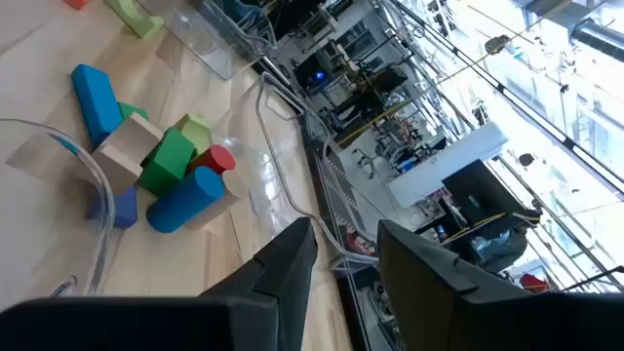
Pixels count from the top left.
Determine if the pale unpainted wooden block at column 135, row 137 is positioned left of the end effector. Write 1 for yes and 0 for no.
1
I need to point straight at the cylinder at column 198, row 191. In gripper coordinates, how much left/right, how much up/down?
It's 10.4 centimetres left and 4.0 centimetres down in the gripper's frame.
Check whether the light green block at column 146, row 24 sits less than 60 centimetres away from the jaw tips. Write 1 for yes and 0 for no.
1
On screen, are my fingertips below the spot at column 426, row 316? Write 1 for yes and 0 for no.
0.
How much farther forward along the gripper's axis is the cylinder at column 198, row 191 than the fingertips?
Estimated 12.9 centimetres.
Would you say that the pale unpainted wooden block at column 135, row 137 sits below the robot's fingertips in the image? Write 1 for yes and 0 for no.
0.
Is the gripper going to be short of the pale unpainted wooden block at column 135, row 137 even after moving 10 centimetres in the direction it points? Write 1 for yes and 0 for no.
1
